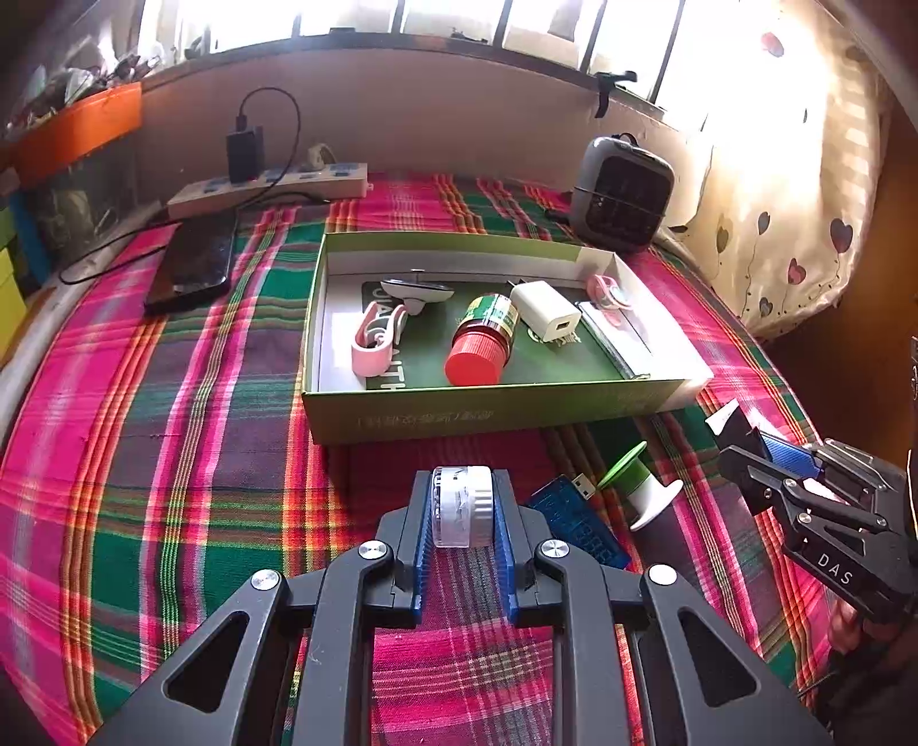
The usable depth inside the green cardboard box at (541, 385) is 3.6 centimetres.
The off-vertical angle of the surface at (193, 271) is 89 degrees.
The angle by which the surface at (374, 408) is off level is 87 degrees.
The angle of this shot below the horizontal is 46 degrees.
